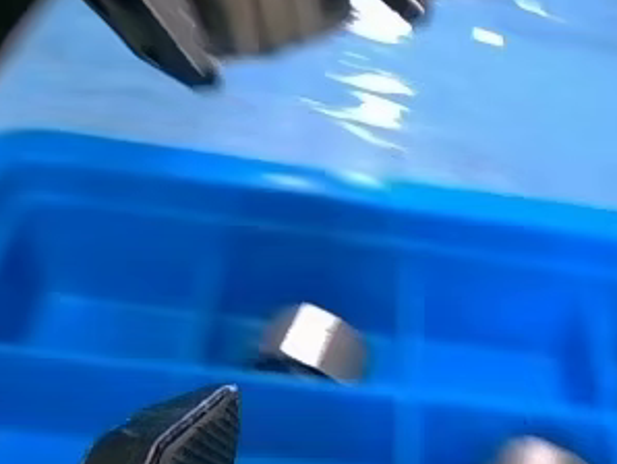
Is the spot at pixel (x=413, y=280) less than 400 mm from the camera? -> yes
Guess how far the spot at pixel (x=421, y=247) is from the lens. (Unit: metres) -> Close to 0.207 m.
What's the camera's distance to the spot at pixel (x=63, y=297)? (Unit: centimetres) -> It's roughly 22.3 cm from the lens.
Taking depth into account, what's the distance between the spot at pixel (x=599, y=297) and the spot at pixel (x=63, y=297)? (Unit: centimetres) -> It comes to 14.2 cm.
